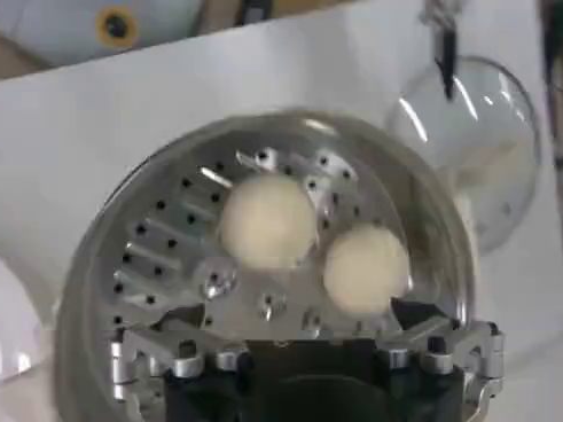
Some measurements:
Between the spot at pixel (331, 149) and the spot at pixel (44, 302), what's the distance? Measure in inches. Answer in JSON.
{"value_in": 13.3}

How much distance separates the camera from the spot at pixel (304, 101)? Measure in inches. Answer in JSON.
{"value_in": 18.4}

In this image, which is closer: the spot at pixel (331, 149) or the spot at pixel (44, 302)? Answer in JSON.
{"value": "spot at pixel (331, 149)"}

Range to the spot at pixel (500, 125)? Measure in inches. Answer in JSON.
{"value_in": 22.2}

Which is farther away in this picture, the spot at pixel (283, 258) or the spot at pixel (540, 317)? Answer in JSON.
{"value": "spot at pixel (540, 317)"}

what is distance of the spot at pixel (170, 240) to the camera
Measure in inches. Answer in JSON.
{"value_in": 11.1}

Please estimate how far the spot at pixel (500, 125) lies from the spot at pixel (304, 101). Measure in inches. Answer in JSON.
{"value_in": 12.6}

